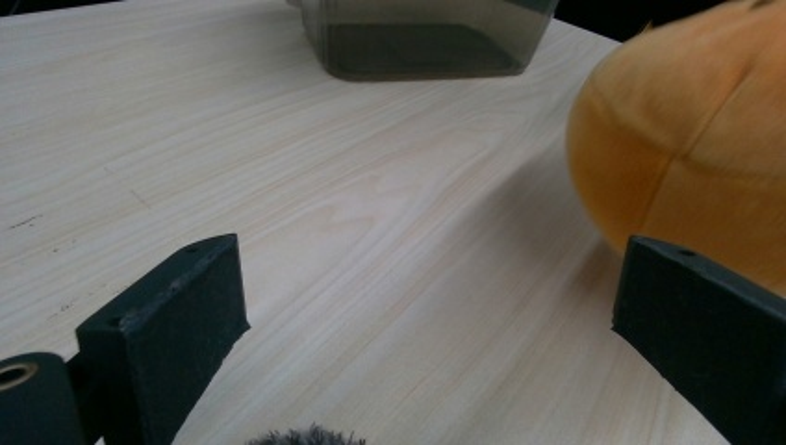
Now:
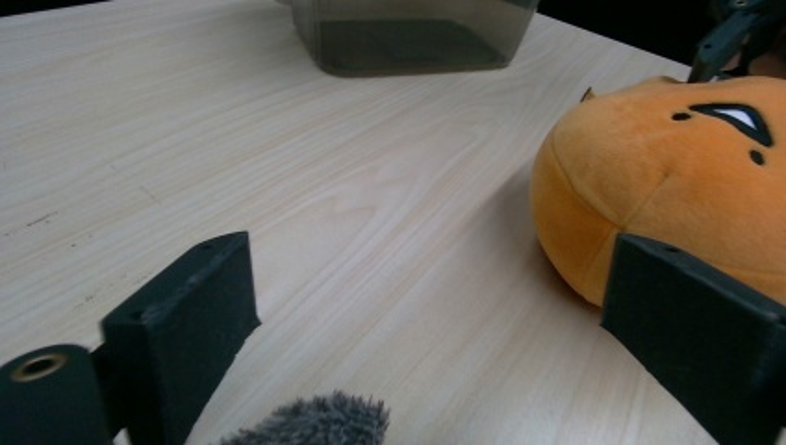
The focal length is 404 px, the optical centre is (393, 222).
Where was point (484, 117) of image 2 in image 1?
[496, 125]
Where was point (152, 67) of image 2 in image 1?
[157, 68]
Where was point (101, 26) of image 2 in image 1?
[109, 26]
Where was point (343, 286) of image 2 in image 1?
[335, 303]
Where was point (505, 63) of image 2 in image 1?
[519, 70]
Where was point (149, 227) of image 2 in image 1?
[136, 233]
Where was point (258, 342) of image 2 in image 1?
[239, 361]
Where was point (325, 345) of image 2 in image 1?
[311, 368]
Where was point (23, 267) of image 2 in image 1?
[0, 273]
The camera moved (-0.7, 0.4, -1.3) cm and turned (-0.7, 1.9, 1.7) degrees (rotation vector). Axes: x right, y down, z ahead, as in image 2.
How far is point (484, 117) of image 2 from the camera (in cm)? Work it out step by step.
Same point in image 1: (496, 125)
Lens distortion: small
Corrected for the turn = (496, 125) rotated by (0.7, -1.9, -1.7) degrees = (479, 118)
Disparity in x = 479 − 484 = -5 px, too small to triangulate
Estimated depth ≈ 31.9 cm
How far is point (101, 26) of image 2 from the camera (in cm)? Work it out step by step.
Same point in image 1: (109, 26)
Lens distortion: small
Corrected for the turn = (109, 26) rotated by (0.7, -1.9, -1.7) degrees = (81, 24)
Disparity in x = 81 − 101 = -20 px
Pixels from centre = 81 − 393 = -312 px
Depth = (focal length × move right − pixels from centre × move ahead) / disparity = (404 × (-0.7) − (-312) × (-1.3)) / (-20) = (-282.8 − 405.6) / (-20) = -688.4 / (-20) = 34.4 cm
